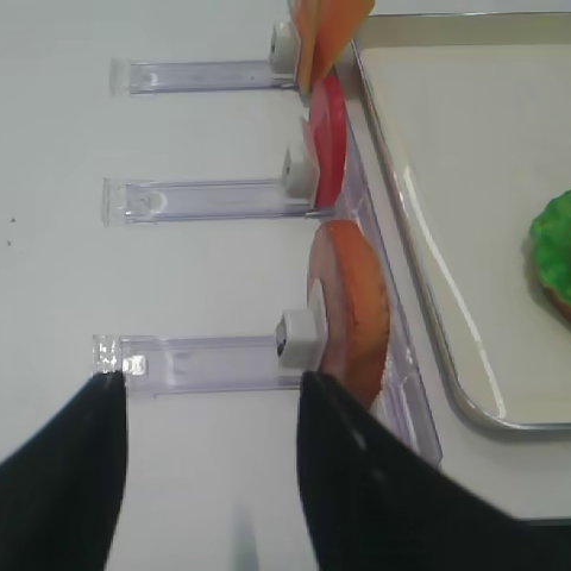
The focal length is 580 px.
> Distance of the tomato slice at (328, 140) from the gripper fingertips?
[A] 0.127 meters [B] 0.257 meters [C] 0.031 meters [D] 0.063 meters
B
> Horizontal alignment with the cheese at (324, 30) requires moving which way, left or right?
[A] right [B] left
A
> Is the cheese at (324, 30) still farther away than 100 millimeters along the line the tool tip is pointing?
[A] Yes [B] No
A
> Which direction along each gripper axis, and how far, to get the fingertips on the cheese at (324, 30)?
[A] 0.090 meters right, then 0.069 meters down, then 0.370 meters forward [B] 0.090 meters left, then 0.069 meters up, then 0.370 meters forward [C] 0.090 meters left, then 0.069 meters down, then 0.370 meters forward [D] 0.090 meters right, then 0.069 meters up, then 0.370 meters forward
D
